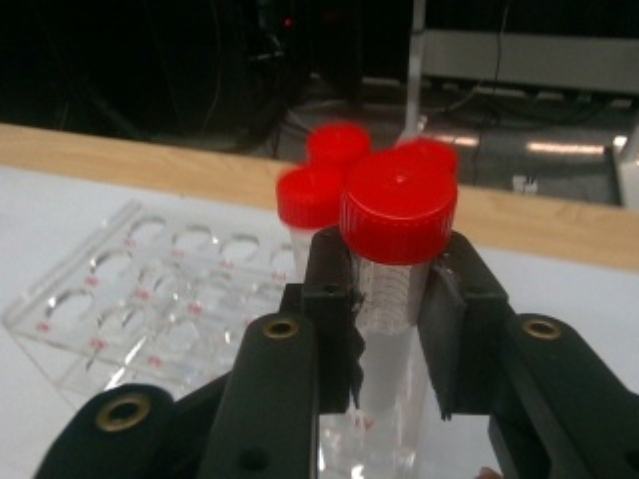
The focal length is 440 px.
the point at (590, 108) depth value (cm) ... 173
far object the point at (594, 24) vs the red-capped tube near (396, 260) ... point at (594, 24)
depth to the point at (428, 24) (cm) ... 161
